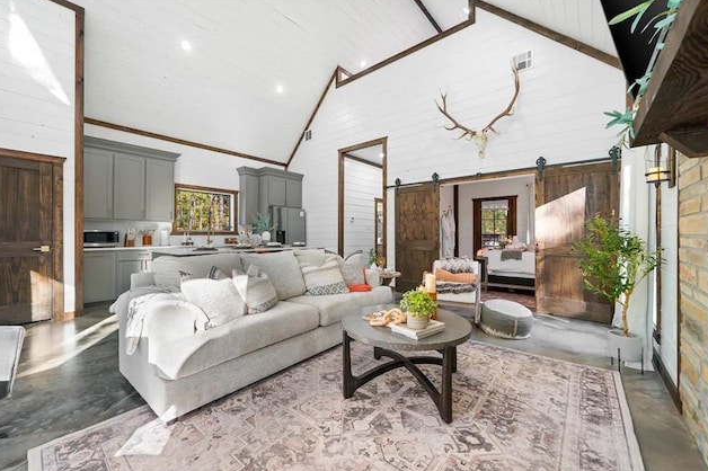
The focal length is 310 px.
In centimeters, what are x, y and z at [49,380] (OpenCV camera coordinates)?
(-241, 115, 245)

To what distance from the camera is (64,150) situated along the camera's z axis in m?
4.12

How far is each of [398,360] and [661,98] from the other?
2070mm

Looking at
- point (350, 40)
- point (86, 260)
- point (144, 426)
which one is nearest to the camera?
point (144, 426)

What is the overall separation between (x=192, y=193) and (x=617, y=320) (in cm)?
738

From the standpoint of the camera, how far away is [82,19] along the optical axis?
13.9 ft

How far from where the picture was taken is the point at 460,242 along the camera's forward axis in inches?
360

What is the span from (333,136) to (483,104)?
3443 mm

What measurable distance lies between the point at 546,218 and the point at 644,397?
273cm

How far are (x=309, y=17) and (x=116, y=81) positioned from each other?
3.47 meters

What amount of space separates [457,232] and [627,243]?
6418 mm

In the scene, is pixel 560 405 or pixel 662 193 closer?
pixel 560 405

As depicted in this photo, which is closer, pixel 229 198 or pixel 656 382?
pixel 656 382

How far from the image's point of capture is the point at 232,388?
221 centimetres

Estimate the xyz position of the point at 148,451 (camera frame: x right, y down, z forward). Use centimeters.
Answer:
(-110, 116, 166)

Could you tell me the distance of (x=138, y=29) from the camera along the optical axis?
4731 mm

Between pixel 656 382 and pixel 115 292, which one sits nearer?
pixel 656 382

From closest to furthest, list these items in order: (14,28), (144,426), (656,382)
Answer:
(144,426), (656,382), (14,28)

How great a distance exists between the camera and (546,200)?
14.6 feet

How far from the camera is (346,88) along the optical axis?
275 inches

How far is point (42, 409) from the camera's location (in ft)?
6.77

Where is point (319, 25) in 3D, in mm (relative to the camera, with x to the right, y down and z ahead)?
(-659, -4032, 5924)

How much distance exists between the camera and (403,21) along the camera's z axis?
21.2ft
